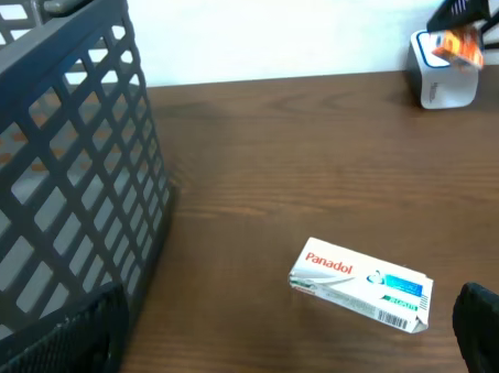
Q1. 10 cm: is the Panadol box at (x=383, y=291) wider than that?
A1. no

Q2. I'd like the real length of the Panadol box at (x=383, y=291), please. Report lengths in centimetres.
A2. roughly 12.7 cm

Q3. please estimate depth for the Panadol box at (x=383, y=291)
Report lengths in centimetres.
A3. roughly 32.7 cm

